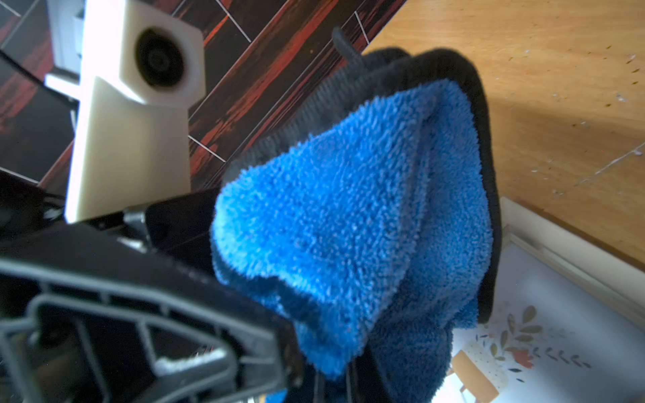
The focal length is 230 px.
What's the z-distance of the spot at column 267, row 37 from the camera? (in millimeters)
It's 476 mm away.
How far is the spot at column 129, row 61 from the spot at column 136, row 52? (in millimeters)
Around 4 mm, point to point.
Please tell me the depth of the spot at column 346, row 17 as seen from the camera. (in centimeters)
It's 51.4 cm away.
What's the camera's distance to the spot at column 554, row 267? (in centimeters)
About 17.0 cm.
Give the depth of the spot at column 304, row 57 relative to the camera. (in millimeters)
About 522 mm from the camera.
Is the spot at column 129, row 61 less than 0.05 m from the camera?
No
